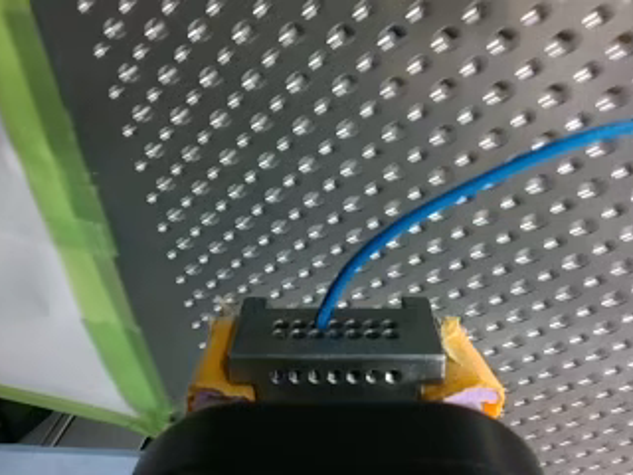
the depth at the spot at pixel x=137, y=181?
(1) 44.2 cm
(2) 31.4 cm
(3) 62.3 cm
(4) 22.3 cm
(2)
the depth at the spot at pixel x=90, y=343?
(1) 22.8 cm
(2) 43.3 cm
(2)
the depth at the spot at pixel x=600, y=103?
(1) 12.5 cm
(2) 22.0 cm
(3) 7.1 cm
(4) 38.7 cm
(2)
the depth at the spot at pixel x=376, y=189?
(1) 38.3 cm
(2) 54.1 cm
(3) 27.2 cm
(3)
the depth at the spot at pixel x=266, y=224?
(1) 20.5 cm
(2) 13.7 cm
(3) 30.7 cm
(3)
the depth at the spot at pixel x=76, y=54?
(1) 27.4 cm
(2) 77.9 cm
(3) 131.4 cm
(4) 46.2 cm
(1)
